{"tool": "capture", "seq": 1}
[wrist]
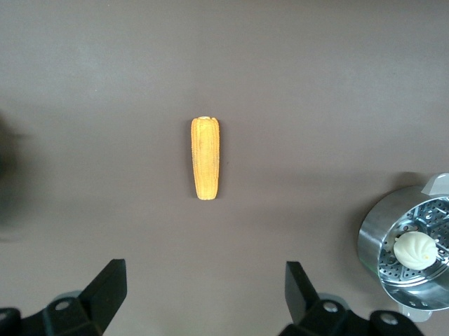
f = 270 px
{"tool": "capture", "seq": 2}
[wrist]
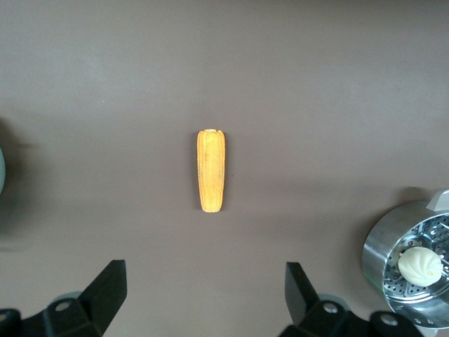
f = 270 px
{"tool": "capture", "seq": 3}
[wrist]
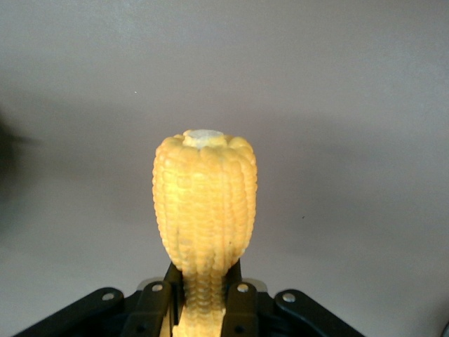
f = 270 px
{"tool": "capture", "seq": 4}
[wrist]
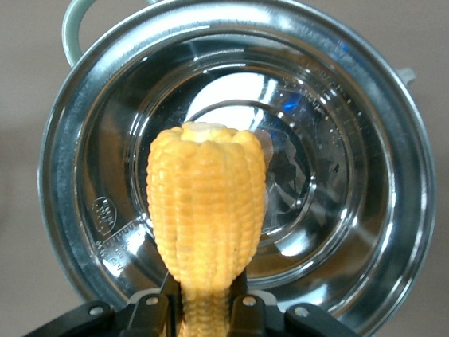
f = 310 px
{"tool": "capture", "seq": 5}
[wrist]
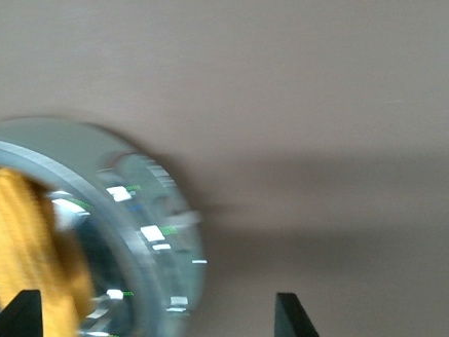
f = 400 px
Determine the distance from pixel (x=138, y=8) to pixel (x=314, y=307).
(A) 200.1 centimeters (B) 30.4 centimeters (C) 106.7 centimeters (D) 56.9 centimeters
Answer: B
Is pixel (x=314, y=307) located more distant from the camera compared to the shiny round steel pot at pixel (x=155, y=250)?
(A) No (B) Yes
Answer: B
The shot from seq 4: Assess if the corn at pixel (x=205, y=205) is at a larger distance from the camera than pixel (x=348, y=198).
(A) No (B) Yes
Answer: A
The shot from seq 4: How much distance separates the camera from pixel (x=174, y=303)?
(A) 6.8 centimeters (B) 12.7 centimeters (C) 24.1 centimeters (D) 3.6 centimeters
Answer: B
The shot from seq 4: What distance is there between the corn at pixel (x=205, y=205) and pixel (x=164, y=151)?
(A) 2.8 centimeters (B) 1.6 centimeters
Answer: A
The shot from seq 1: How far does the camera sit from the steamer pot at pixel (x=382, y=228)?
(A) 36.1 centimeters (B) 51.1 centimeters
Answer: B
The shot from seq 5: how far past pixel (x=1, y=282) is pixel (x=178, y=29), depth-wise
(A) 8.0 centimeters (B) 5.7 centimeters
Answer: B
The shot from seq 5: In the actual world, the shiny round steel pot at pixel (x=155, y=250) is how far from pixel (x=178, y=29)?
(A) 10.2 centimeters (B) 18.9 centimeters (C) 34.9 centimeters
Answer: B
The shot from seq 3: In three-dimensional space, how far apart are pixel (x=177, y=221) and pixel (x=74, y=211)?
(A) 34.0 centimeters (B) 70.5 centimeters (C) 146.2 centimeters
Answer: A
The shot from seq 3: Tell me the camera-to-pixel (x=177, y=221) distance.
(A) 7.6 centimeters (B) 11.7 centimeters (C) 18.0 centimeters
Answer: B
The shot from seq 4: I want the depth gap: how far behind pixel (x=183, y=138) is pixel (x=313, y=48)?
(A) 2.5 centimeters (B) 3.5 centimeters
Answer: B
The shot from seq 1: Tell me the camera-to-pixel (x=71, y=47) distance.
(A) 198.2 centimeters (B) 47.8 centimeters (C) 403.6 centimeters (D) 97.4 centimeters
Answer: B
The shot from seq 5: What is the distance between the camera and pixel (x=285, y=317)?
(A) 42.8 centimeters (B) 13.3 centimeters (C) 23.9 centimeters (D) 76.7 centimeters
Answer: B
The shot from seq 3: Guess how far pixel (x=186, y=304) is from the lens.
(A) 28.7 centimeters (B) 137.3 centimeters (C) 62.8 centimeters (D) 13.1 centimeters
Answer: D
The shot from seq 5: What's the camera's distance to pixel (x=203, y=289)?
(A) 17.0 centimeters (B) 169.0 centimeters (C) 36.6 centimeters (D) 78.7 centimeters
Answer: C
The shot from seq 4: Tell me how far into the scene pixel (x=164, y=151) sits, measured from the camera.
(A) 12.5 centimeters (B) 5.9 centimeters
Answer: A
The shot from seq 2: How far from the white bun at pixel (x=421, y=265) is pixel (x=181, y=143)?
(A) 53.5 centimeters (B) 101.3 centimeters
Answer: A
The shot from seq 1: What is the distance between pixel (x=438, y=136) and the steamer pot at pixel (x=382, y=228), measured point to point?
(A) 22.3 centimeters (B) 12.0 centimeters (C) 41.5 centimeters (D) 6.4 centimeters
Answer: A
